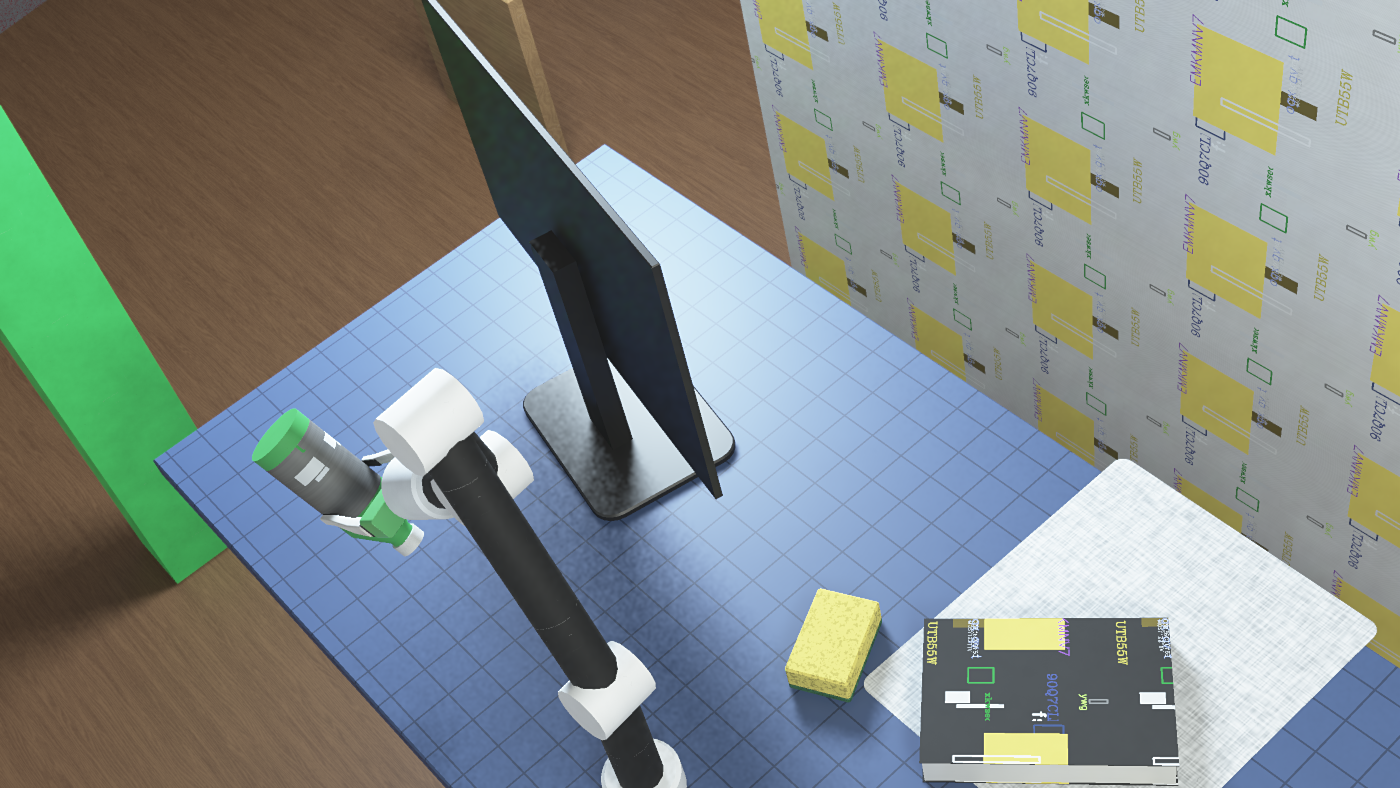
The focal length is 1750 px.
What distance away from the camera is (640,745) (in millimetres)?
1514

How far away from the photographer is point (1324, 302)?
1.741 meters

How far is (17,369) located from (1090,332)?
2.221 m

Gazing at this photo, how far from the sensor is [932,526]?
1.743 metres

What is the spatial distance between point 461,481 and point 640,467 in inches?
20.84

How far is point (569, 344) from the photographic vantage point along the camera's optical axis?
178.7 centimetres

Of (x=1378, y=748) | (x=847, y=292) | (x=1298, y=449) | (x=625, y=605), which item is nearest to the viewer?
(x=1378, y=748)

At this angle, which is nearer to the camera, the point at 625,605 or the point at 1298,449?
the point at 625,605

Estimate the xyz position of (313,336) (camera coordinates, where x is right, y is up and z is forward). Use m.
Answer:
(-0.734, 0.109, 3.319)

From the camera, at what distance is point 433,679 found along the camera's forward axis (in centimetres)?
172.8

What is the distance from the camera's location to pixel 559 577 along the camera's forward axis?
1405 millimetres

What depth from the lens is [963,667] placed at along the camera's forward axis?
1590 millimetres

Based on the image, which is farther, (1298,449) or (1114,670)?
(1298,449)

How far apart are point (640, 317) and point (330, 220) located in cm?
212.8

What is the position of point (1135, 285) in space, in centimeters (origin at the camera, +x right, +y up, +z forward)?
(49.2, 12.3, 197.4)

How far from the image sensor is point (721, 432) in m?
1.859

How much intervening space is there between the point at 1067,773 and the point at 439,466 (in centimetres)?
62.0
